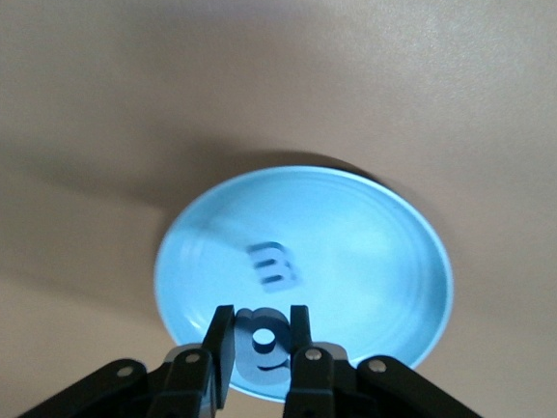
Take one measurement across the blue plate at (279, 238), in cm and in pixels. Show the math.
True size: about 19.3 cm
Edges: (161, 313), (440, 242)
Size in the image = sqrt((440 - 161)^2 + (313 - 242)^2) = 288 px
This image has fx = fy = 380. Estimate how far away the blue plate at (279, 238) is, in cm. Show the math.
Depth = focal length * true size / size in the image = 380 * 19.3 / 288 = 25.5 cm
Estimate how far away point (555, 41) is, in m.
0.195
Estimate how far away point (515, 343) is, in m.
0.278
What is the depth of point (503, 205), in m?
0.234
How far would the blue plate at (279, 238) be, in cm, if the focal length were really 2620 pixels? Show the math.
Depth = focal length * true size / size in the image = 2620 * 19.3 / 288 = 175.6 cm
